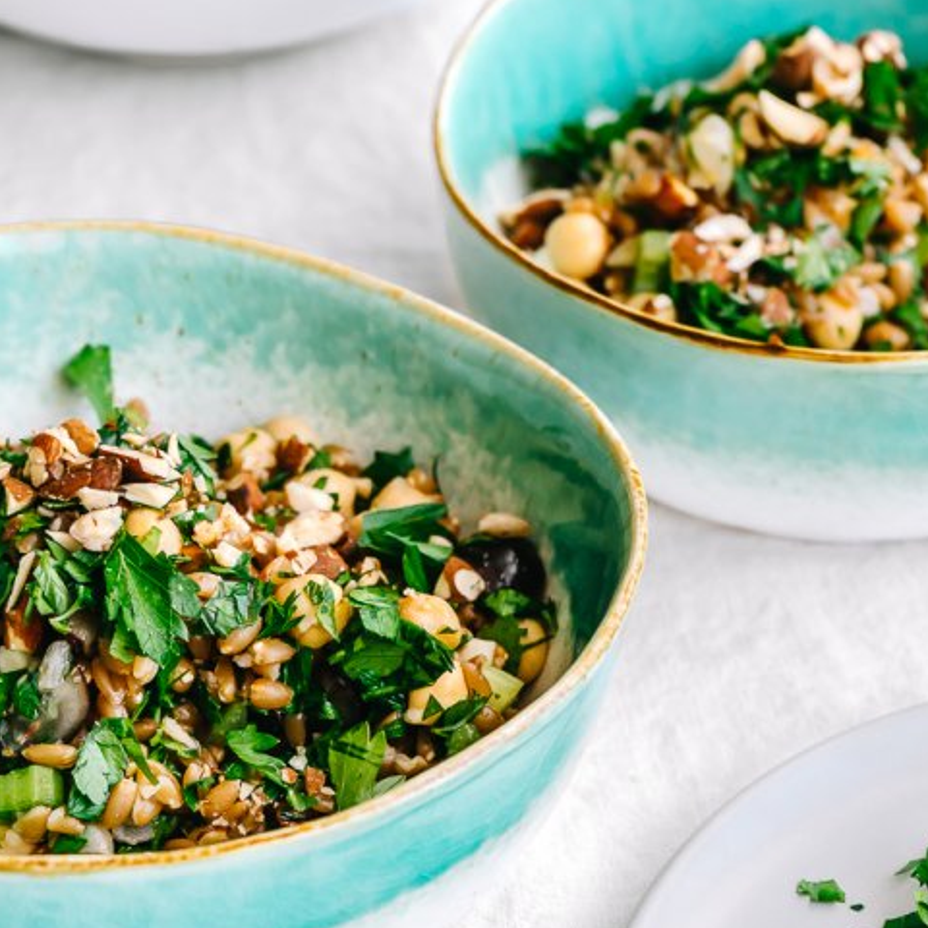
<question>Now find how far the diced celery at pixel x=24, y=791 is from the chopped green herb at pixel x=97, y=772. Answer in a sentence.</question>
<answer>My estimate is 1.3 cm.</answer>
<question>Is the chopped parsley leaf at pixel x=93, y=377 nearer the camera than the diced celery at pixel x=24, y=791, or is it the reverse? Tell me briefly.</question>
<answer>Should be the diced celery.</answer>
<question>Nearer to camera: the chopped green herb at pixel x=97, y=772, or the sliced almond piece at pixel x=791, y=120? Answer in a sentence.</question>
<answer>It's the chopped green herb.</answer>
